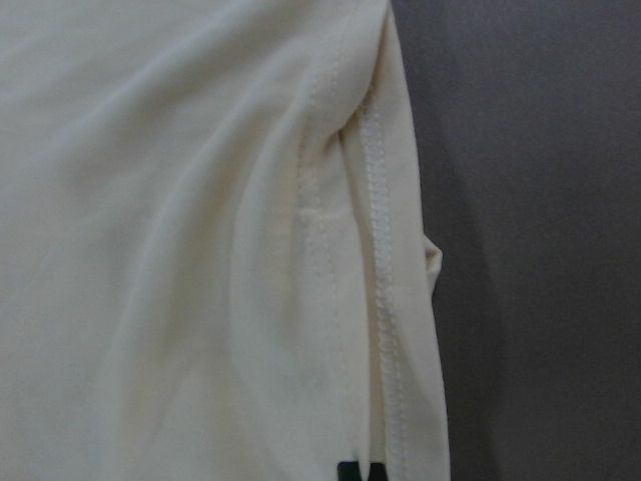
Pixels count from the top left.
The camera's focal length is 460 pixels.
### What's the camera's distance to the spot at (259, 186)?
6.7 inches

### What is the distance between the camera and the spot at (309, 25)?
6.8 inches

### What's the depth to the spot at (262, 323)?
6.5 inches

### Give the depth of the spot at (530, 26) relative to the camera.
6.2 inches

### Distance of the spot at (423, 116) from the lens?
6.5 inches

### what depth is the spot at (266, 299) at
6.5 inches

